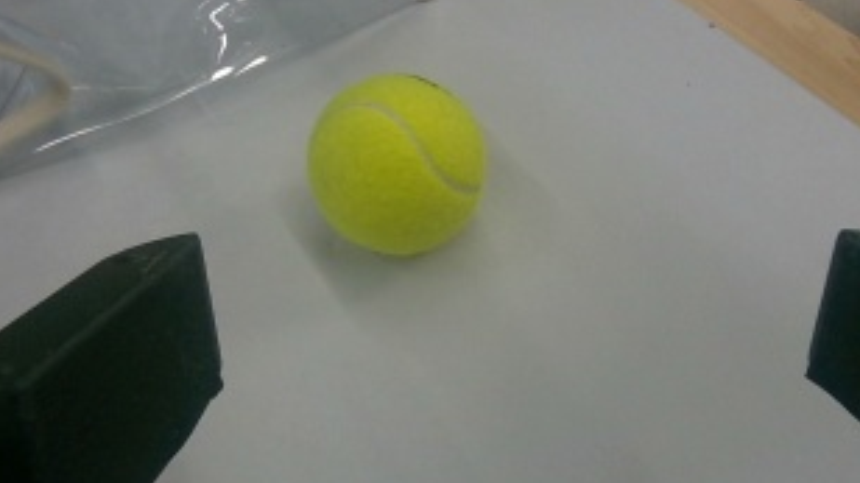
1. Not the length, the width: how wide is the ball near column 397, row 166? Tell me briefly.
Maybe 6 cm.
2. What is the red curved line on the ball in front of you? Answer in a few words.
It's a whitish seam, not red.
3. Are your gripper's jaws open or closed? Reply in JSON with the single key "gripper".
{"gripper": "open"}
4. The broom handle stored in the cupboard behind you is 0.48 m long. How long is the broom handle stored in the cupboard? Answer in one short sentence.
The broom handle is 0.48 m long.
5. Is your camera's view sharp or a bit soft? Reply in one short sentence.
The view is a bit soft and grainy.
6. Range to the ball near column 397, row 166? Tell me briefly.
Looks like 20 cm.
